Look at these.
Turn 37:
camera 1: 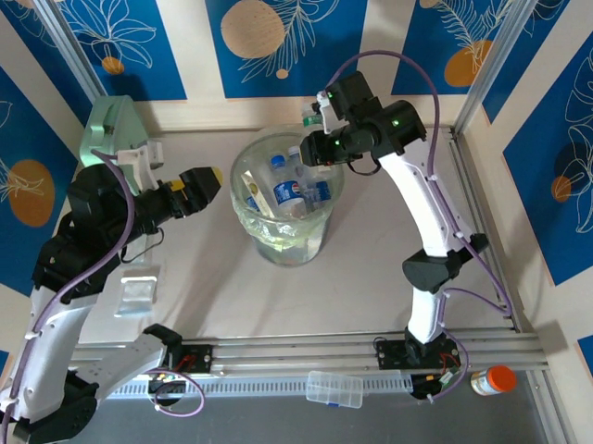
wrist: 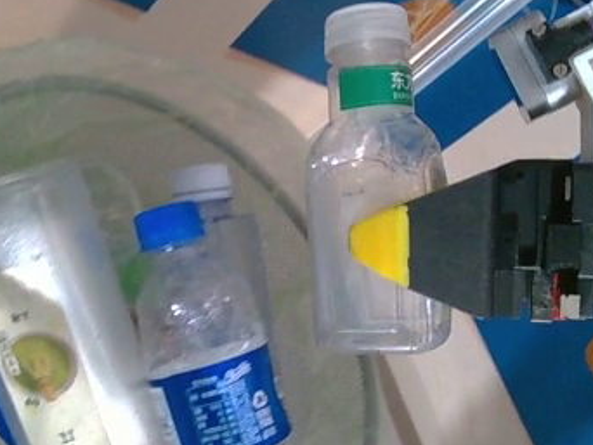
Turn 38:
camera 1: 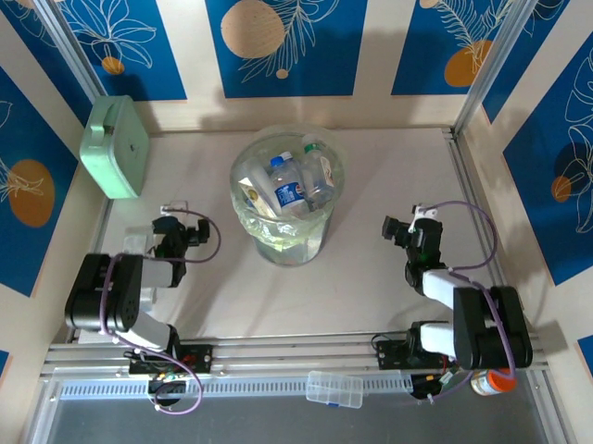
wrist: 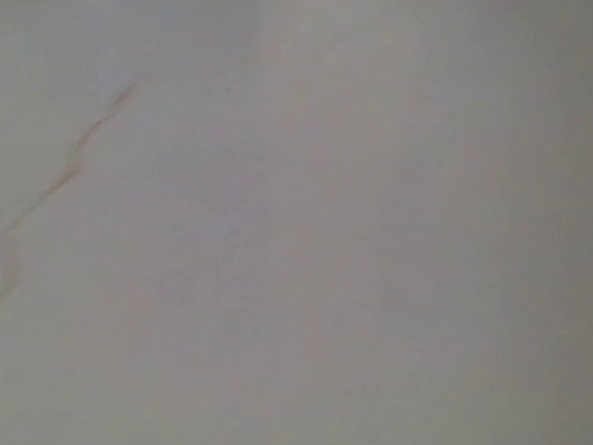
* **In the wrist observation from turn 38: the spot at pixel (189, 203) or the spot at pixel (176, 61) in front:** the spot at pixel (189, 203)
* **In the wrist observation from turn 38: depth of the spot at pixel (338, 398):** 15.3 centimetres
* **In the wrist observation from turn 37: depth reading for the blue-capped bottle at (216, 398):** 27.7 centimetres
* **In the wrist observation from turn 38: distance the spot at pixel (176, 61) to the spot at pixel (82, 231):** 7.5 centimetres
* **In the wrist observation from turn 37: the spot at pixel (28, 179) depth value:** 25.8 centimetres
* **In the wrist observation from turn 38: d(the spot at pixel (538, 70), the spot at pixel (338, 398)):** 13.0 centimetres
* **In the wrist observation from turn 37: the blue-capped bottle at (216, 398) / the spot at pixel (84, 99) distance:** 16.7 centimetres
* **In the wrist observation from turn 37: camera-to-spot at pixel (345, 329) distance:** 32.2 centimetres
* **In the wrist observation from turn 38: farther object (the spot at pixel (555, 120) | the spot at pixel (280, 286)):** the spot at pixel (555, 120)
